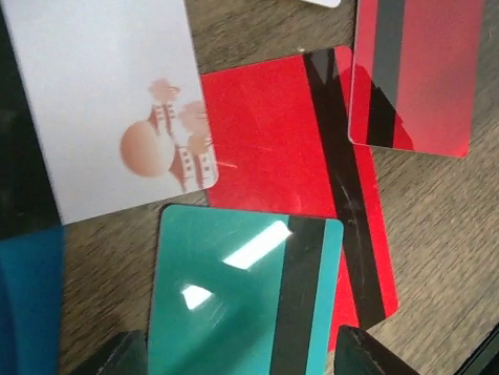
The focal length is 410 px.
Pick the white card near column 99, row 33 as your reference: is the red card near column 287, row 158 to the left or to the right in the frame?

Right

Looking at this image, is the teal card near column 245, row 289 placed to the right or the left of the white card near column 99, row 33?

Right

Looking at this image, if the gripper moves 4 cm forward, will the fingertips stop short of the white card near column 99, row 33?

Nope

